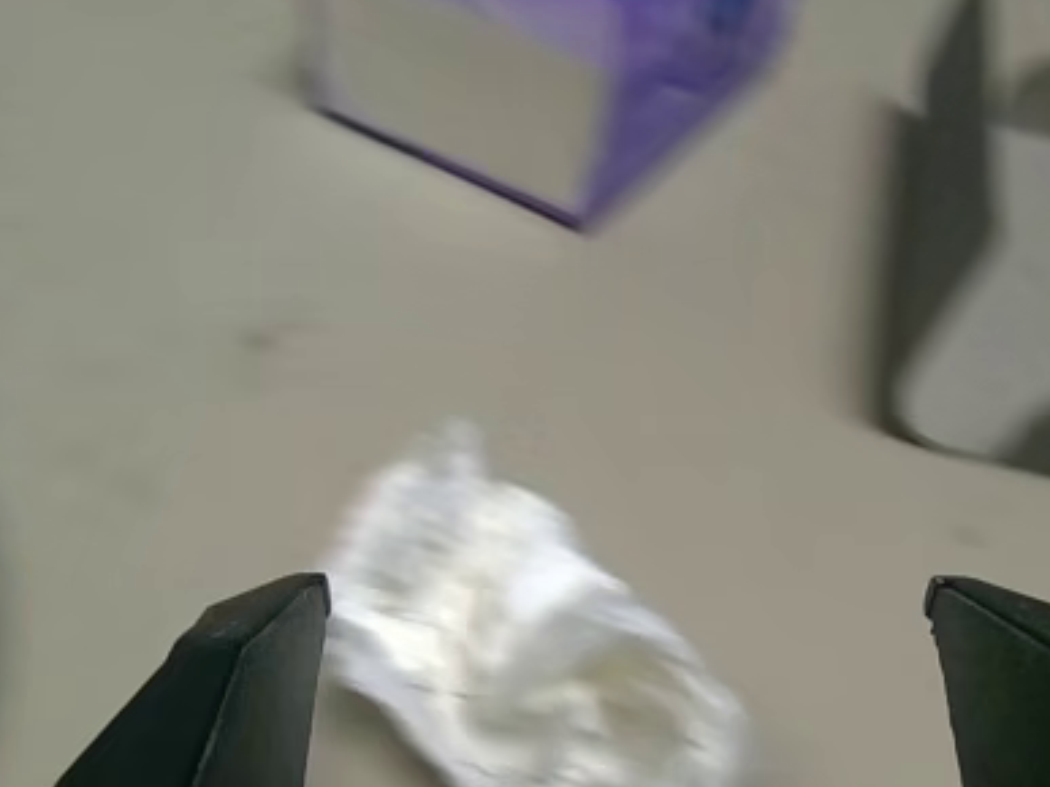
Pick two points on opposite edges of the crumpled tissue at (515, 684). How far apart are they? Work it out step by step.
Real size ≈ 4.3 cm
Edge pixels: (436, 768), (615, 579)
Apparent size = √((615 - 436)² + (768 - 579)²) = 260 px
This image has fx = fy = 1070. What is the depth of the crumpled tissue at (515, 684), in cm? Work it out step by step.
Distance from the camera = focal length × real size / apparent size = 1070 × 4.3 / 260 = 17.7 cm
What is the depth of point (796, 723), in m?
0.20
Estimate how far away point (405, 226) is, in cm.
28.0
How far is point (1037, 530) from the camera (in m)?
0.23
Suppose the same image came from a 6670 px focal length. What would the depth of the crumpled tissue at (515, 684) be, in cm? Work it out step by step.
Distance from the camera = focal length × real size / apparent size = 6670 × 4.3 / 260 = 110.3 cm
